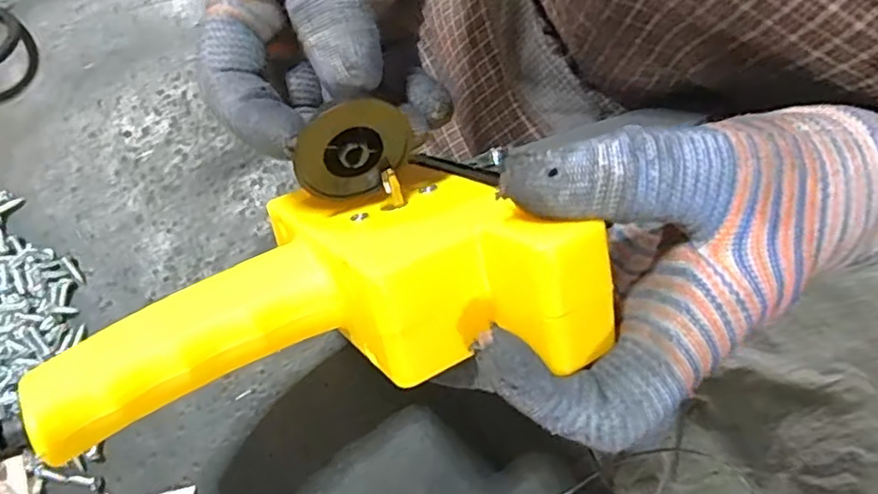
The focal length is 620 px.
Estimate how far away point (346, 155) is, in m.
0.197
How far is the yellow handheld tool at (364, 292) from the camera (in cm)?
19.8
